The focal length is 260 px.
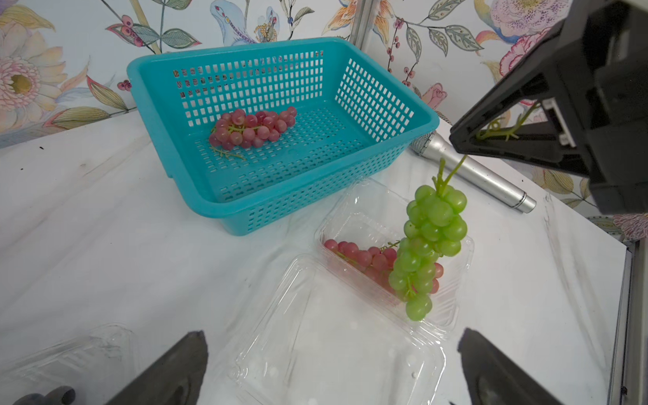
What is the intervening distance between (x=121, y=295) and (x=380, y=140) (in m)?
0.399

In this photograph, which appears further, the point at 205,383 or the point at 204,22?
the point at 204,22

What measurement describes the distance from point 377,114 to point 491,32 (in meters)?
0.294

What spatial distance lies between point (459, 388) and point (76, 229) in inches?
17.60

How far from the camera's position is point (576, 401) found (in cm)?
28.1

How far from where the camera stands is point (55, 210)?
313 millimetres

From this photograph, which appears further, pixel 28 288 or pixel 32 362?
pixel 28 288

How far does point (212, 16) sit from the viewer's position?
43.1cm

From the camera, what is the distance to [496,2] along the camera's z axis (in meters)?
0.470

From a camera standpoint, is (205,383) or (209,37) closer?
(205,383)

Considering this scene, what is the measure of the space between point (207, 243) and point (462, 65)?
1.964 feet

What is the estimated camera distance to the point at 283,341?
0.887 feet

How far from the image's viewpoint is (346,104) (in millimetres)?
495

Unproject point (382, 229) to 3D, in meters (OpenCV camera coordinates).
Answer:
(0.085, 0.036, 0.372)

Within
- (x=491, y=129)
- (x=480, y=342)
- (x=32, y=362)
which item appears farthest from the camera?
(x=32, y=362)

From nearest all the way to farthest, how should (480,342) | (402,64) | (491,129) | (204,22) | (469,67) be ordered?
(480,342)
(491,129)
(204,22)
(469,67)
(402,64)

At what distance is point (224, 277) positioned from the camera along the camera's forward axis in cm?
29.8

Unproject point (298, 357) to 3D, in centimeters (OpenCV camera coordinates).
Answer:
(-2.5, 14.5, 26.4)

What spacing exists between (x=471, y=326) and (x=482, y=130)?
0.252m

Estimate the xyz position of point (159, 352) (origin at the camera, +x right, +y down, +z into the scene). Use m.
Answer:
(-0.152, 0.130, 0.250)

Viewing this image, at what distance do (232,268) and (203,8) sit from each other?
38.3 centimetres

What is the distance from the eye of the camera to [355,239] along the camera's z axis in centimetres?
35.5

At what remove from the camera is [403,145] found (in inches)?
13.07
